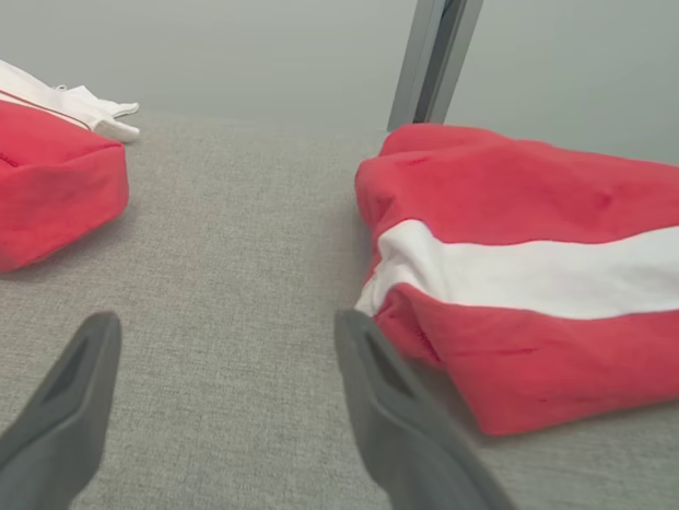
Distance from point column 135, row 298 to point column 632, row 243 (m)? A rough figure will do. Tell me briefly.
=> A string stretched from point column 632, row 243 to point column 135, row 298 would measure 0.21 metres.
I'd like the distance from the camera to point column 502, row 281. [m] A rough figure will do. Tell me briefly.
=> Looking through the camera, point column 502, row 281 is about 0.22 metres away.
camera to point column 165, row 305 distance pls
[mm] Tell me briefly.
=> Along the camera's viewing axis, point column 165, row 305 is 227 millimetres out.
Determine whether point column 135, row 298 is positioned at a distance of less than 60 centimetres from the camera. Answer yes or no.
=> Yes.
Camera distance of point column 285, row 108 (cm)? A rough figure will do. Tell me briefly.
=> The distance between the lens and point column 285, row 108 is 68 centimetres.
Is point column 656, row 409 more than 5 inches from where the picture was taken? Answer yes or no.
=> Yes.
